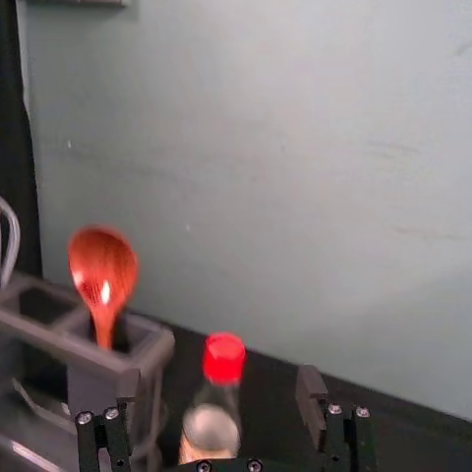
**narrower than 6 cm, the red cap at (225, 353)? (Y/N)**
Y

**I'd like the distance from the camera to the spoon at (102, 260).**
32.3 cm

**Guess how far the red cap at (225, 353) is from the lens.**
28.4 cm

